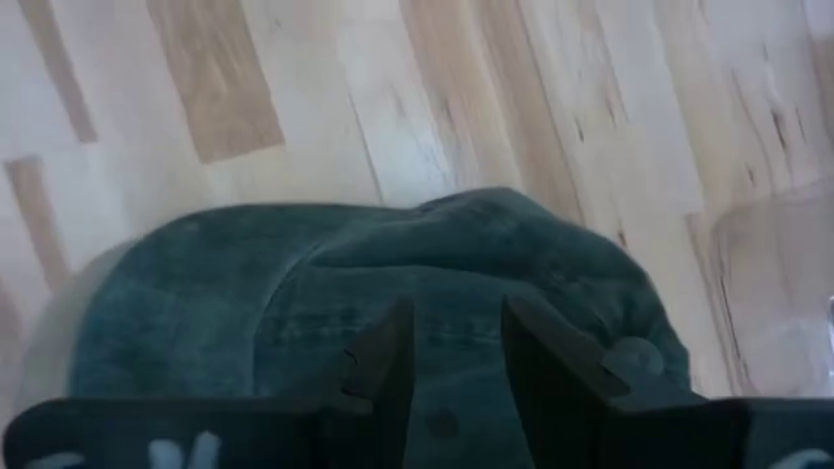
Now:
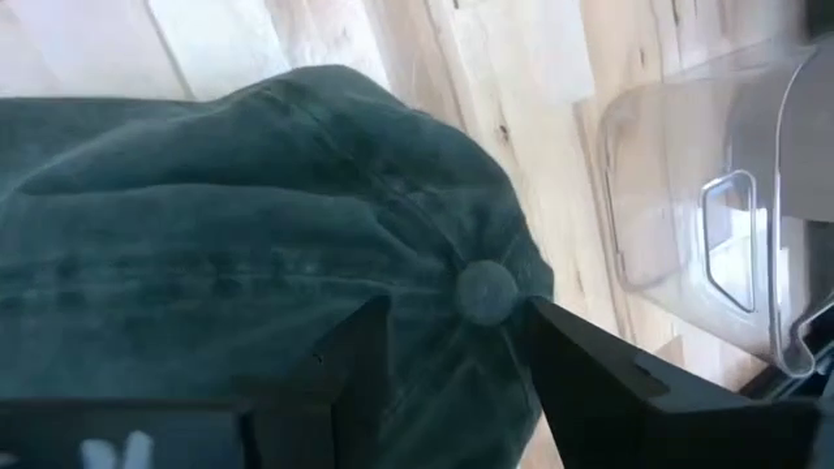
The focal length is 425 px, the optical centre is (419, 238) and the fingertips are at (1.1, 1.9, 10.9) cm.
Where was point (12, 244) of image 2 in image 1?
[312, 297]
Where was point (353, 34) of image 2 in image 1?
[502, 164]
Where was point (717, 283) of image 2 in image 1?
out of view
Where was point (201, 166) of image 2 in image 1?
[425, 253]
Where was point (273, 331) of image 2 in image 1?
[464, 377]
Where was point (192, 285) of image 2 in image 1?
[416, 336]
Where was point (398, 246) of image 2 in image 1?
[561, 320]
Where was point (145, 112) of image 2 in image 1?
[365, 215]
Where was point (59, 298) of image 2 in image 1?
[342, 334]
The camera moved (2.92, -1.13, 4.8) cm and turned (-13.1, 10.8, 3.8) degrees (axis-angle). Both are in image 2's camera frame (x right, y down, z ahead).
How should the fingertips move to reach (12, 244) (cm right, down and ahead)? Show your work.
In image 1: (312, 297)
Lens distortion: small
With the camera's turn undone = (312, 297) rotated by (13.1, -10.8, -3.8) degrees = (224, 210)
Disparity in x = 224 - 12 = 212 px
Pixels from centre = 224 - 419 = -195 px
Depth = (focal length * move right - pixels from centre * move ahead) / disparity = (425 * 2.92 - (-195) * 4.8) / 212 = (1241 - (-936)) / 212 = 2177 / 212 = 10.3 cm
Right of the camera = (x - centre x) * depth / focal length = (12 - 419) * 10.3 / 425 = -9.9 cm
Down from the camera = (y - centre y) * depth / focal length = (244 - 238) * 10.3 / 425 = 0.1 cm
Offset = (right, down, depth) - fingertips = (-9.9, 0.1, 10.3) - (1.1, 1.9, 10.9) = (-11.0, -1.8, -0.6) cm
Between the fingers? no
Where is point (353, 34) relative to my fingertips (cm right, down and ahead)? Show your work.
In image 1: (502, 164)
Lens distortion: small
With the camera's turn undone = (502, 164) rotated by (13.1, -10.8, -3.8) degrees = (415, 57)
Disparity in x = 415 - 353 = 62 px
Pixels from centre = 415 - 419 = -4 px
Depth = (focal length * move right - pixels from centre * move ahead) / disparity = (425 * 2.92 - (-4) * 4.8) / 62 = (1241 - (-19.2)) / 62 = 1260.2 / 62 = 20.3 cm
Right of the camera = (x - centre x) * depth / focal length = (353 - 419) * 20.3 / 425 = -3.2 cm
Down from the camera = (y - centre y) * depth / focal length = (34 - 238) * 20.3 / 425 = -9.7 cm
Offset = (right, down, depth) - fingertips = (-3.2, -9.7, 20.3) - (1.1, 1.9, 10.9) = (-4.3, -11.6, 9.4) cm
Between the fingers? no
